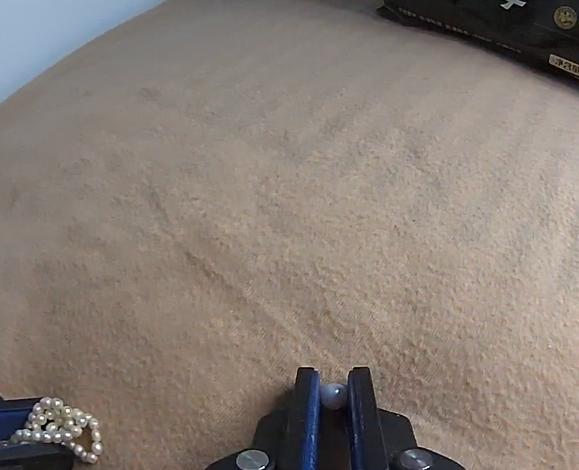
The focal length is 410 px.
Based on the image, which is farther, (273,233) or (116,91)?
(116,91)

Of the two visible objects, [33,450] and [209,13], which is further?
[209,13]

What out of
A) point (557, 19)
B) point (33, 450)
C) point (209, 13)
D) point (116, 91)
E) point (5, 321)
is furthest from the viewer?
point (209, 13)

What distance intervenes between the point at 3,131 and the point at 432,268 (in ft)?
1.11

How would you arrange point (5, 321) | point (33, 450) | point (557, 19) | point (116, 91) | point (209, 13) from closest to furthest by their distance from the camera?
point (33, 450)
point (5, 321)
point (557, 19)
point (116, 91)
point (209, 13)

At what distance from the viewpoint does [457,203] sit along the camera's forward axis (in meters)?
0.16

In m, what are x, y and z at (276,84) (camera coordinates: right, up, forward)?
(-0.009, 0.091, 0.240)

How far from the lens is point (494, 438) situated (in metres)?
0.10

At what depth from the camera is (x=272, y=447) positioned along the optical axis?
85mm

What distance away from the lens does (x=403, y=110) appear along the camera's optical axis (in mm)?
207

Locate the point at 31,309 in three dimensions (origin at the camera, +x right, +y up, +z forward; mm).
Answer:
(-116, -30, 158)

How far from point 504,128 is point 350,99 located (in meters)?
0.08

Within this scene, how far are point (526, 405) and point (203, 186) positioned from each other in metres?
0.16

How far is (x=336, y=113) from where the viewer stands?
0.21 meters

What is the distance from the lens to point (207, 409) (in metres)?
0.12

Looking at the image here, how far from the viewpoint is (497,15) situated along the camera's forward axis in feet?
0.76

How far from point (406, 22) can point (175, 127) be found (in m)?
0.20

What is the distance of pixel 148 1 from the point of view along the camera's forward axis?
40.7 centimetres

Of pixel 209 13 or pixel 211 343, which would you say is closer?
pixel 211 343

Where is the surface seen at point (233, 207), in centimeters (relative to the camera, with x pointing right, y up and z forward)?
(-2.4, 1.2, 17.5)

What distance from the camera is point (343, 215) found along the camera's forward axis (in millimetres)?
164

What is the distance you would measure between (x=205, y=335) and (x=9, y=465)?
0.09 meters

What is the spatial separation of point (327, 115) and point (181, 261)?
0.356 feet
